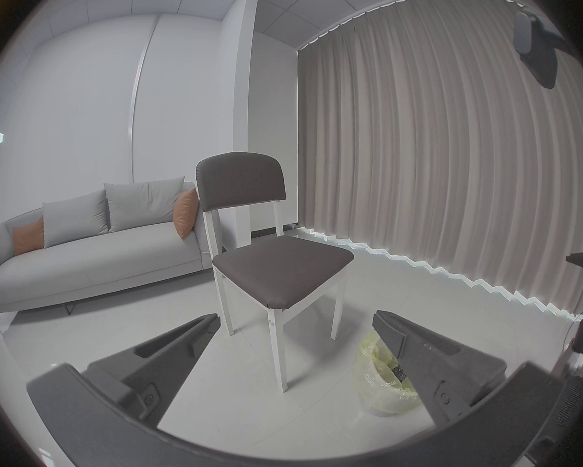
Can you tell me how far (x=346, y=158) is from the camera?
172.8 centimetres

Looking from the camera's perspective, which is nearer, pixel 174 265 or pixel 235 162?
pixel 235 162

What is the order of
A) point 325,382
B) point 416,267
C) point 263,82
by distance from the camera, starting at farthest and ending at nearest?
point 263,82, point 416,267, point 325,382

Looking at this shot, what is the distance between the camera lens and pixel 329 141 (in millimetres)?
1819

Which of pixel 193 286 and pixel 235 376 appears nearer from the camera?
pixel 235 376

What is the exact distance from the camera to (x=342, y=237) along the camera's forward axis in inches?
77.75

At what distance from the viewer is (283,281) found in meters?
0.408

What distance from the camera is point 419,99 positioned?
3.234ft

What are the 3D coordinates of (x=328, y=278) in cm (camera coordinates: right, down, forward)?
(10.3, 12.2, 44.6)

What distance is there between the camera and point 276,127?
6.507 ft

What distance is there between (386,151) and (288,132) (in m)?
1.341

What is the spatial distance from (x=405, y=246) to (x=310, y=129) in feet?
6.013

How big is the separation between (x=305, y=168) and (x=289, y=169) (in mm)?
226

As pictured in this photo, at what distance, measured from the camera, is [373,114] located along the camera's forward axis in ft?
4.598

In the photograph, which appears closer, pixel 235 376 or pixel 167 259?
pixel 235 376

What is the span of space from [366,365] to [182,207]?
1.130 meters

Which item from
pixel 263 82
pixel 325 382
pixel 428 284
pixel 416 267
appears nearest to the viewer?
pixel 325 382

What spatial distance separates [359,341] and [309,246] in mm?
516

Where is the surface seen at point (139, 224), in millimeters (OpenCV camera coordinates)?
(-1244, -69, 1075)

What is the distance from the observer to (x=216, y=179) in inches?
21.01

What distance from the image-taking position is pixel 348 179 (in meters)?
1.778

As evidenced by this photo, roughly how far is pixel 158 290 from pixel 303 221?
1.967m

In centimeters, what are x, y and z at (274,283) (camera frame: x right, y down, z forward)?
(-4.1, 12.2, 39.7)
